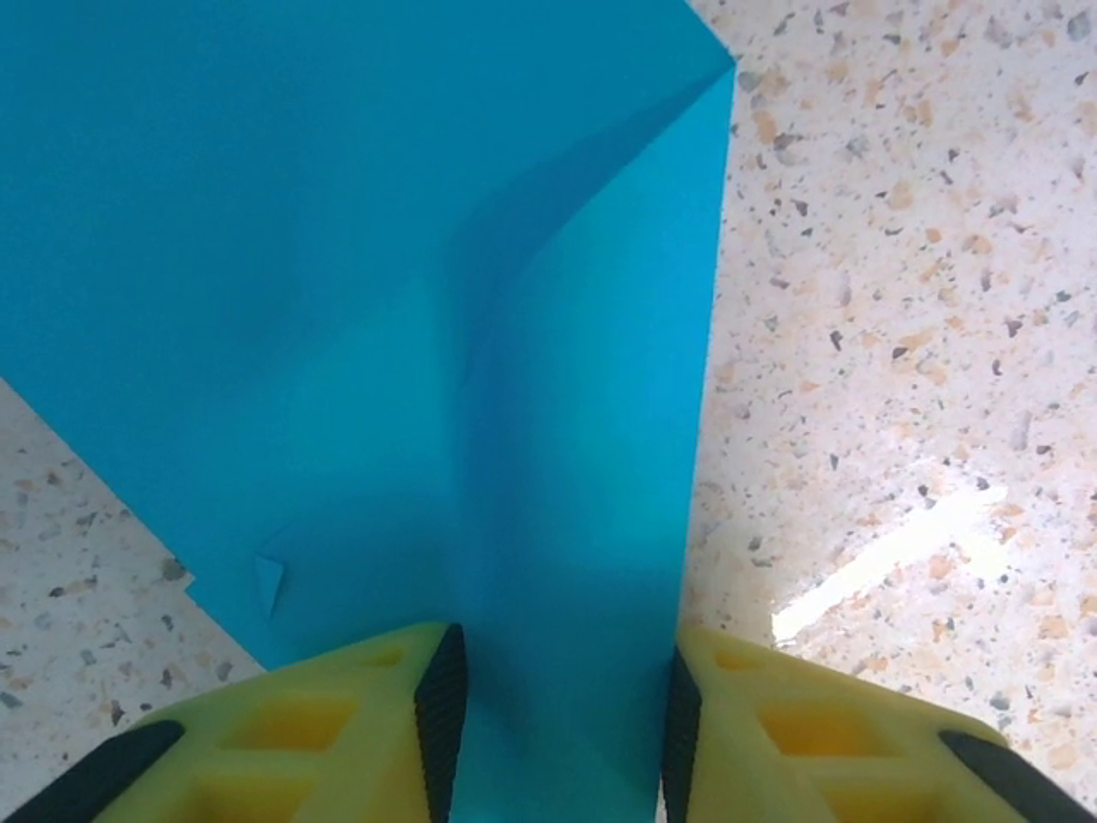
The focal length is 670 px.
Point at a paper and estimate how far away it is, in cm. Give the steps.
Location: (355, 275)
Edges: (38, 411), (698, 411)
Size in the image = 698 − 38 = 660 px
Real size ≈ 8.9 cm
Distance = focal length × real size / size in the image = 670 × 8.9 / 660 = 9.0 cm
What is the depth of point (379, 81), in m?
0.09
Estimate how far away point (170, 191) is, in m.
0.09
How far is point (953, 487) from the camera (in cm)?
9.4
